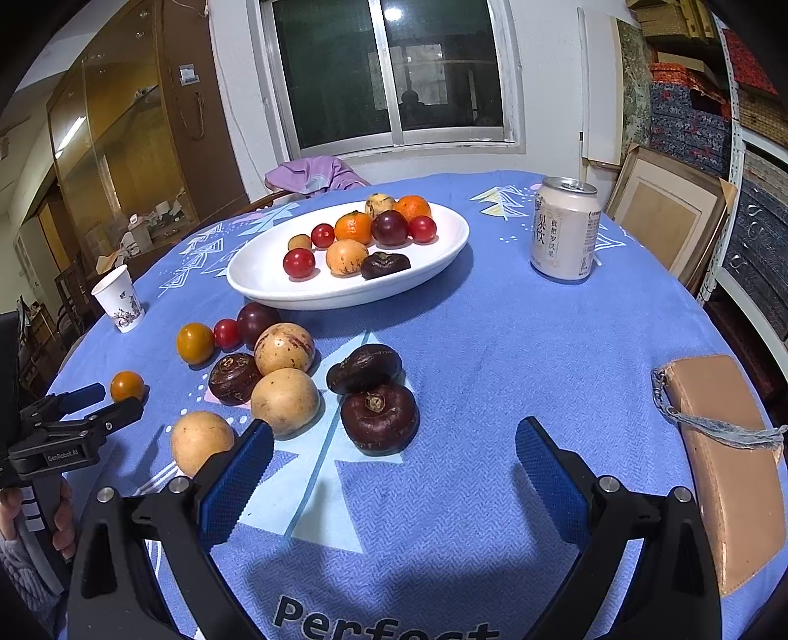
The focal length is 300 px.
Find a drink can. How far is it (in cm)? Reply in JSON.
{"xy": [567, 212], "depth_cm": 20.9}
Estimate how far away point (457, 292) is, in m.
0.263
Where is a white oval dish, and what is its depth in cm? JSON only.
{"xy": [255, 272], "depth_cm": 31.0}
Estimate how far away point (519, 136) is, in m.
1.089
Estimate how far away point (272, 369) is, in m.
0.193
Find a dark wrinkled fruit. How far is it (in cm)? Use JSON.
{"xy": [373, 365], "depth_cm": 16.6}
